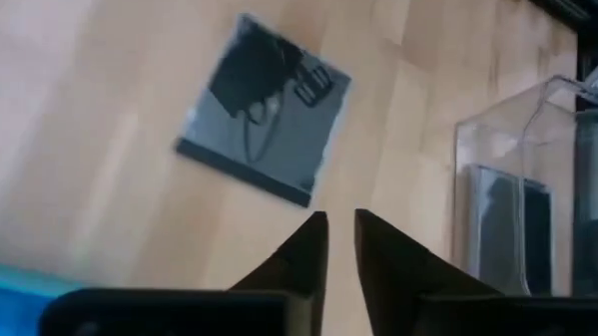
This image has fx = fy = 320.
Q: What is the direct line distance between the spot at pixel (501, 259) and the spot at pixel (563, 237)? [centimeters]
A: Roughly 13.1 cm.
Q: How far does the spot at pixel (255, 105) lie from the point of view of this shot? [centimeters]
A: Roughly 29.1 cm.
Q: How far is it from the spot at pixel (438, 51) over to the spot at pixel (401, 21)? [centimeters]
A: Roughly 6.1 cm.
